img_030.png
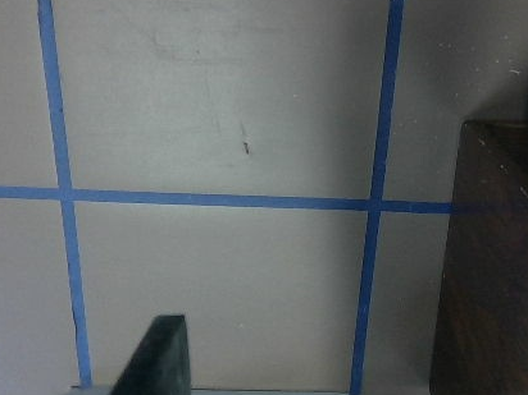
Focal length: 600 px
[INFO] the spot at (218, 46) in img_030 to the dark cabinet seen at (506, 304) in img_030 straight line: 25.7 cm
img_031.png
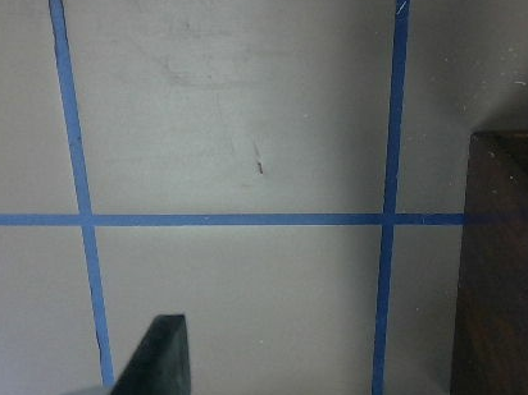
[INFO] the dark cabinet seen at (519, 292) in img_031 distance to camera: 35.4 cm
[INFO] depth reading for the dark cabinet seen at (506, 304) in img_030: 34.4 cm
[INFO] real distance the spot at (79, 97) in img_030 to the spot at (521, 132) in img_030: 31.8 cm
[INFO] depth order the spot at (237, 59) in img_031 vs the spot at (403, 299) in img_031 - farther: The spot at (403, 299) in img_031
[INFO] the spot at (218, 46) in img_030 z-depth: 42.3 cm
